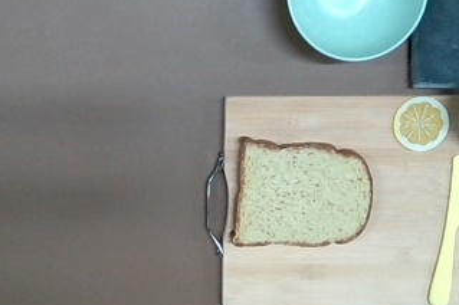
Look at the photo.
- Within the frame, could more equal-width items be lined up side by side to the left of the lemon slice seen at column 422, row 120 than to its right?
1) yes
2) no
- 1
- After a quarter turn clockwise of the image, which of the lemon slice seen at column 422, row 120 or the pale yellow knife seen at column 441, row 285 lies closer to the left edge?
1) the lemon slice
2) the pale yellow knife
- 2
